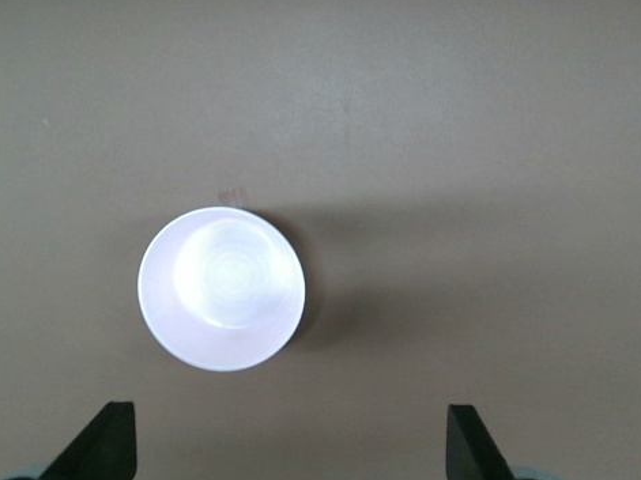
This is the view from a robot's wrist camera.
Estimate how far from the lens the spot at (557, 26) is. Answer: 0.380 m
Estimate depth: the spot at (25, 49). Answer: 0.398 m
Find the distance between the spot at (215, 89) and the camera. Answer: 0.398 m
